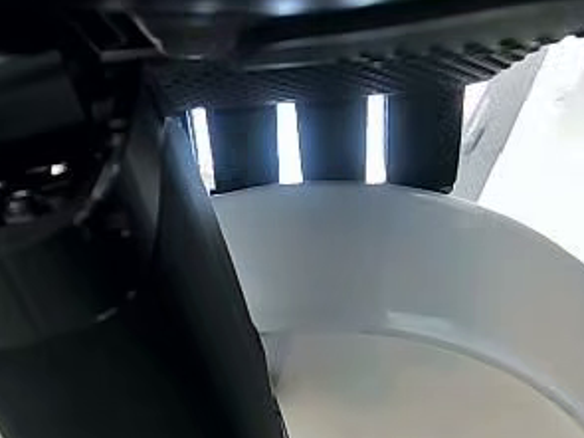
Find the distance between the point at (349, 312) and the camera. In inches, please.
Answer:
4.8in
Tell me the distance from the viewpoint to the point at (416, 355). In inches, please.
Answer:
4.8in
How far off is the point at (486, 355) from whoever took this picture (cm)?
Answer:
12.2cm
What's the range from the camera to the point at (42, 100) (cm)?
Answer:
5.7cm
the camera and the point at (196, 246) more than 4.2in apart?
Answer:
nope
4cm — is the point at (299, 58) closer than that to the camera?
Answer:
nope
